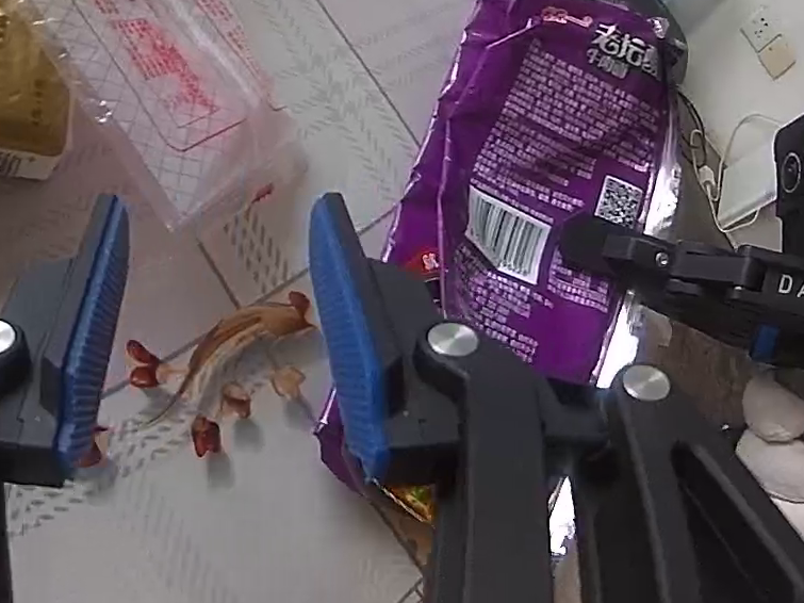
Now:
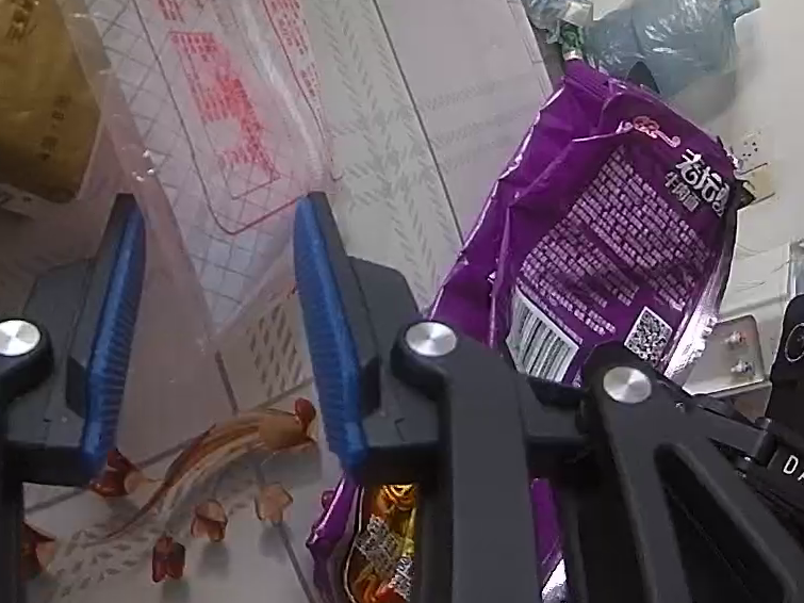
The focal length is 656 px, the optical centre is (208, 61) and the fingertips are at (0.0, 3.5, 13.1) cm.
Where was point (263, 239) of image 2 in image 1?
[210, 153]
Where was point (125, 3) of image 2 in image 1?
[69, 7]
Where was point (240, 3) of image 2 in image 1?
out of view
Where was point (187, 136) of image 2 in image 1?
[133, 88]
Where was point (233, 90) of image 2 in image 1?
[169, 54]
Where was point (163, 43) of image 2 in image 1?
[104, 29]
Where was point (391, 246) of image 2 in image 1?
[350, 161]
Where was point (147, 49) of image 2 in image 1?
[91, 35]
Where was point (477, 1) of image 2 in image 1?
out of view
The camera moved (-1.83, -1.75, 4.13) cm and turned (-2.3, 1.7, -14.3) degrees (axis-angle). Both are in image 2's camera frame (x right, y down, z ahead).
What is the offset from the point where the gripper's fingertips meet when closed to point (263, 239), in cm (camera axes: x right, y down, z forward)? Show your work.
Same point in image 1: (210, 153)
Lens distortion: small
Corrected for the turn = (210, 153) rotated by (2.3, -1.7, 14.3) degrees = (171, 122)
Shift in y = 122 − 239 = -117 px
Pixels from centre = 122 − 61 = 61 px
Depth = (focal length × move down − pixels from centre × move ahead) / shift = (656 × (-1.75) − 61 × 4.13) / (-117) = (-1148 − 251.93) / (-117) = -1399.93 / (-117) = 12.0 cm
Right of the camera = (x − centre x) × depth / focal length = (263 − 208) × 12.0 / 656 = 1.0 cm
Down from the camera = (y − centre y) × depth / focal length = (239 − 61) × 12.0 / 656 = 3.3 cm
Offset = (right, down, depth) − fingertips = (1.0, 3.3, 12.0) − (0.0, 3.5, 13.1) = (1.0, -0.2, -1.1) cm
Between the fingers? yes
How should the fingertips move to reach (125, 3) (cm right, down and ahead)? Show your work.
Same point in image 1: (69, 7)
Lens distortion: small
Corrected for the turn = (69, 7) rotated by (2.3, -1.7, 14.3) degrees = (69, -55)
Shift in y = -55 − 3 = -58 px
Pixels from centre = -55 − 61 = -116 px
Depth = (focal length × move down − pixels from centre × move ahead) / shift = (656 × (-1.75) − (-116) × 4.13) / (-58) = (-1148 − (-479.08)) / (-58) = -668.92 / (-58) = 11.5 cm
Right of the camera = (x − centre x) × depth / focal length = (125 − 208) × 11.5 / 656 = -1.5 cm
Down from the camera = (y − centre y) × depth / focal length = (3 − 61) × 11.5 / 656 = -1.0 cm
Offset = (right, down, depth) − fingertips = (-1.5, -1.0, 11.5) − (0.0, 3.5, 13.1) = (-1.5, -4.5, -1.6) cm
Between the fingers? no
